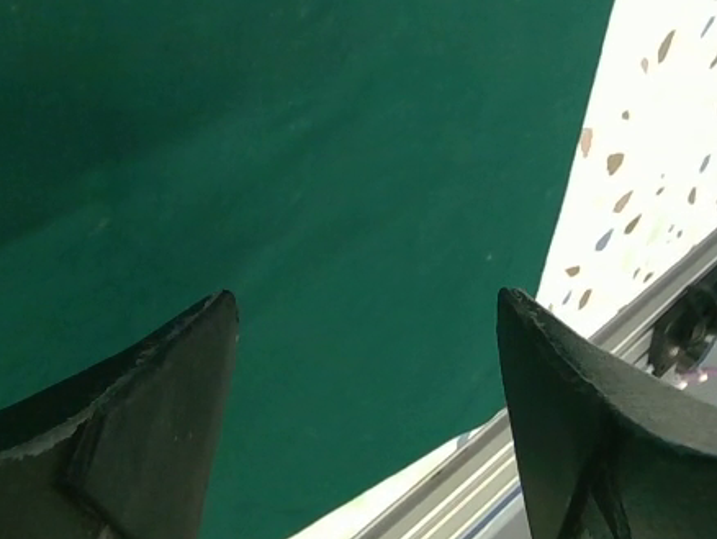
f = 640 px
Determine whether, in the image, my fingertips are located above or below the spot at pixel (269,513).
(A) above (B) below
(A)
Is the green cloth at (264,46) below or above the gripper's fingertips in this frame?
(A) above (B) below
(A)
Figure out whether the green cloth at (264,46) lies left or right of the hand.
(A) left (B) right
(A)
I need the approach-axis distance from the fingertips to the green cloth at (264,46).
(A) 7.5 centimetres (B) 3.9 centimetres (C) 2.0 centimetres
(A)
